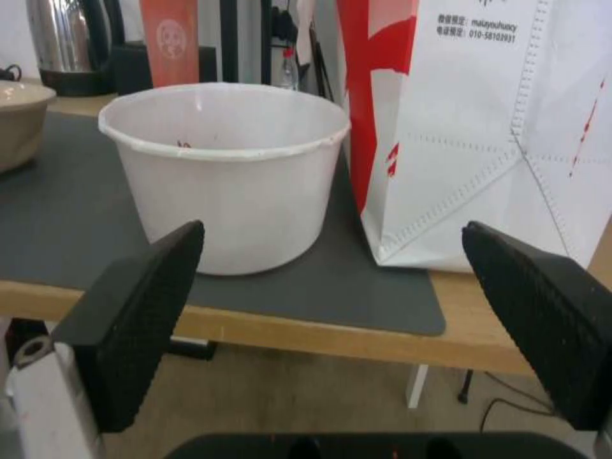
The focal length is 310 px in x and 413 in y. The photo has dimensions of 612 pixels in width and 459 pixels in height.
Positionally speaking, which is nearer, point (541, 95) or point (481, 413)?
point (541, 95)

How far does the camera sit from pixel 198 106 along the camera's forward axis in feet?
1.284

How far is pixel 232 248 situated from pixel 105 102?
0.671 m

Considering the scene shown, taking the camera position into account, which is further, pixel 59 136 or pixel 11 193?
pixel 59 136

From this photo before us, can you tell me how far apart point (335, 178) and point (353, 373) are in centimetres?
98.7

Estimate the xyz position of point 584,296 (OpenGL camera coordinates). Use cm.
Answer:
(6.8, -1.2, -7.5)

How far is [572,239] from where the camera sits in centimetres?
27.1

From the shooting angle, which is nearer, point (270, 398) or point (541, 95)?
point (541, 95)

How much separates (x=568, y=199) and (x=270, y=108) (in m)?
0.326

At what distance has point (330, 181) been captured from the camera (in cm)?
29.4

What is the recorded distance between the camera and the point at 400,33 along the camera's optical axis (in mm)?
241

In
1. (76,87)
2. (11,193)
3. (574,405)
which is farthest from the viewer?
(76,87)

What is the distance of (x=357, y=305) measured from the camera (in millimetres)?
257

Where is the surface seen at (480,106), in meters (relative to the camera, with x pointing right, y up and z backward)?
(0.137, 0.072, -0.242)

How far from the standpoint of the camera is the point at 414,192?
26.8 cm

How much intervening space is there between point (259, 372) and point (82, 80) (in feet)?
3.056

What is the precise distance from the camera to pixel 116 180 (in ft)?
1.326

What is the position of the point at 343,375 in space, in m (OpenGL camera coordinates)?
(0.152, -0.456, -1.282)

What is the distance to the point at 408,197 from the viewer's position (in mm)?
269

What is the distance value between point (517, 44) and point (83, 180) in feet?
1.565

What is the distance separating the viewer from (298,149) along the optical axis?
22.7cm

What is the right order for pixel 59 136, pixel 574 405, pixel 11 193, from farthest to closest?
1. pixel 59 136
2. pixel 11 193
3. pixel 574 405

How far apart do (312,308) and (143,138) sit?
0.755 feet
